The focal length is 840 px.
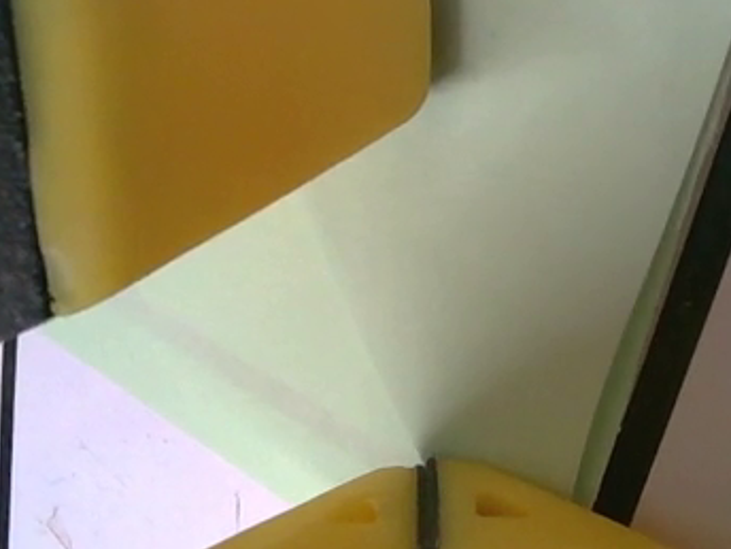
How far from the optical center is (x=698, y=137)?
0.232 feet

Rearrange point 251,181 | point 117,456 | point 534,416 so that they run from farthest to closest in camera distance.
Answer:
1. point 117,456
2. point 534,416
3. point 251,181

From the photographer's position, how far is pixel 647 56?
2.81 inches

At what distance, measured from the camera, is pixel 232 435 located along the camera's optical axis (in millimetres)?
117

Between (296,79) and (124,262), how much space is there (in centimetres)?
2.0

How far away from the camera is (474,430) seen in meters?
0.09

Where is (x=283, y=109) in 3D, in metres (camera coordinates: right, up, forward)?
(-0.006, 0.013, 0.066)

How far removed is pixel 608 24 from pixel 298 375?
0.06 meters

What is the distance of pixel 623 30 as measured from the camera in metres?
0.07

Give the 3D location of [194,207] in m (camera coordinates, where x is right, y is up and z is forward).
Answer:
(-0.012, 0.005, 0.062)

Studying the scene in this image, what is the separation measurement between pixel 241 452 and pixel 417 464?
2.9cm

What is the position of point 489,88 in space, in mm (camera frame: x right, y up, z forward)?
(12, 18, 81)

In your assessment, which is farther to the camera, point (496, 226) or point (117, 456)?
point (117, 456)

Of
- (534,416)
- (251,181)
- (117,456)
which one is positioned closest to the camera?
(251,181)

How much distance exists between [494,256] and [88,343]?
0.07 meters

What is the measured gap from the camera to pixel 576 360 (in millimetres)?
83

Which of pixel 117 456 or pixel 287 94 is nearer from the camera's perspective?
pixel 287 94

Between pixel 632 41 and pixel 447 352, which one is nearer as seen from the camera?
pixel 632 41

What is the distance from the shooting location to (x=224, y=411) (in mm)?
117

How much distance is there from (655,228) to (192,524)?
84 millimetres

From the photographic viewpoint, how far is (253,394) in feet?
0.37

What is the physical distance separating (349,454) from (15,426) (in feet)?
0.24

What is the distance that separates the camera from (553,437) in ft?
0.29
